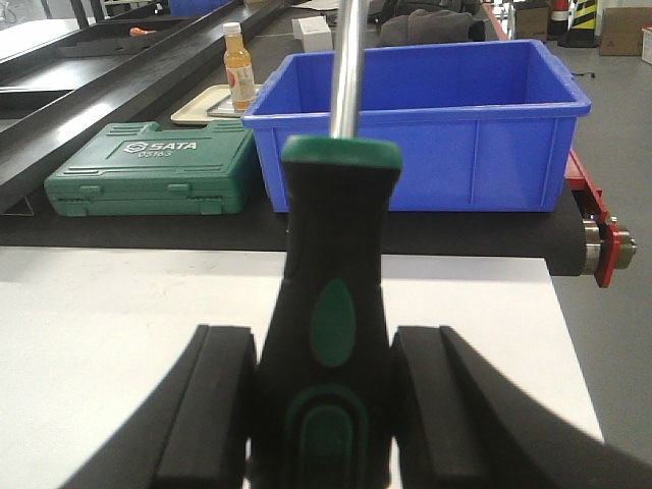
Relative to the camera, the surface at x=297, y=282 sits at a depth of 0.10 m.
Comparing the surface at x=453, y=384 with the surface at x=73, y=311, the nearer to the camera is the surface at x=453, y=384.
Along the camera's viewing axis, the surface at x=106, y=74 is 1.56 m out.
distance from the surface at x=232, y=385 to the surface at x=73, y=311 is roughly 0.75 m
Measured from the camera, the farther of the surface at x=232, y=385 and the surface at x=52, y=71 is the surface at x=52, y=71.
